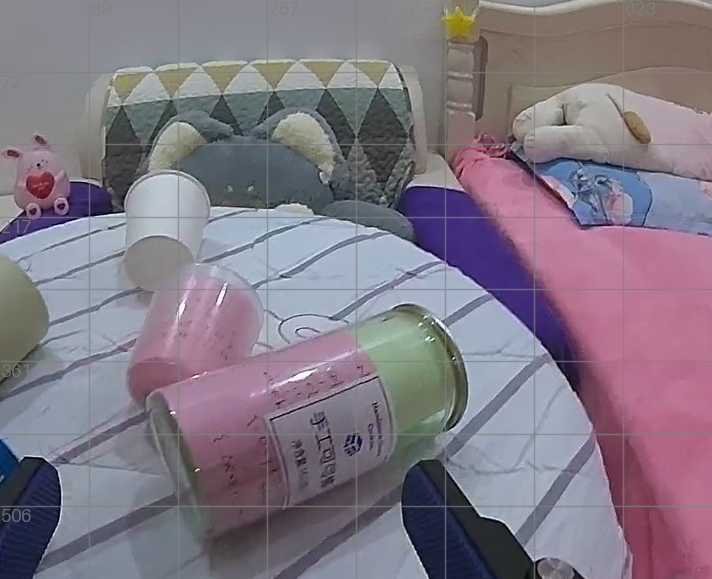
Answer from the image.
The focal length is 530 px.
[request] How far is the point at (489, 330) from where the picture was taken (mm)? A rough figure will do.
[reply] 349
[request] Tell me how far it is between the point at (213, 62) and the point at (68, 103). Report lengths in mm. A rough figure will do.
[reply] 385
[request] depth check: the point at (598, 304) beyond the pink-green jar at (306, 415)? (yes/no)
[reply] Yes.
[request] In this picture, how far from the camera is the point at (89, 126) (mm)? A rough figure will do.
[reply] 1001
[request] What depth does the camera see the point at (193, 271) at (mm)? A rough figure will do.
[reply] 271
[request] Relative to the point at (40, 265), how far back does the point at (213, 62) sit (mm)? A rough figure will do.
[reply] 714
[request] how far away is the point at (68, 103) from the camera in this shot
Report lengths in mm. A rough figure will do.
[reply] 1116
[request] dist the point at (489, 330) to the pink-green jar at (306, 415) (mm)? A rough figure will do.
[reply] 192
